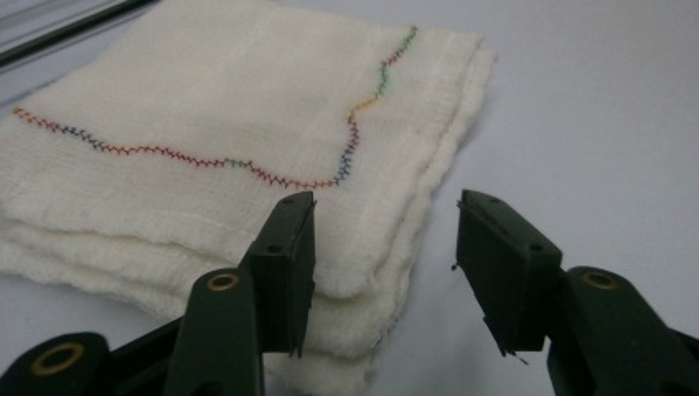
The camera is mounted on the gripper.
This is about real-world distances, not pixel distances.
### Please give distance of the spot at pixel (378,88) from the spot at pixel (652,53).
Straight line: 5.6 inches.

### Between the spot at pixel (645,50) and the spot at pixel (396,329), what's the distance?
7.3 inches

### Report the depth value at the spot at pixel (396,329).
The camera is 4.4 inches from the spot at pixel (396,329).

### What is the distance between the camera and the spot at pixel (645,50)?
The depth is 6.9 inches.

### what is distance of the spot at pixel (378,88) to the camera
5.8 inches, roughly.

